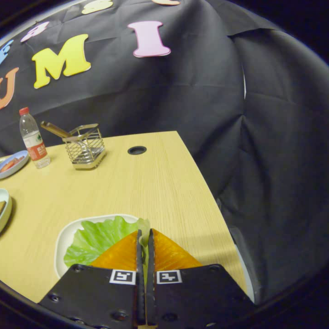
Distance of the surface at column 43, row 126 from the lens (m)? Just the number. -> 0.220
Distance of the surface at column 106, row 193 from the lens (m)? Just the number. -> 0.272
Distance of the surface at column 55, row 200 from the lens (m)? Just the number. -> 0.246
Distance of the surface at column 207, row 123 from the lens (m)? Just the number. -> 0.681
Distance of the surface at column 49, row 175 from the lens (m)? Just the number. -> 0.332
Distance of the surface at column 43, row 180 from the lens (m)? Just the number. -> 0.306
